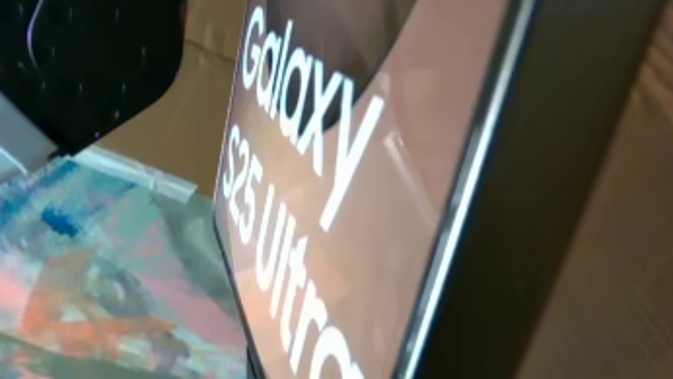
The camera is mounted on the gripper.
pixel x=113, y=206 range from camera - 968 mm
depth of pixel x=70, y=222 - 971 mm
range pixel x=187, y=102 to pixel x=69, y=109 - 733 mm
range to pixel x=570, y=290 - 404 mm
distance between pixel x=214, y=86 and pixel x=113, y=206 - 263 mm
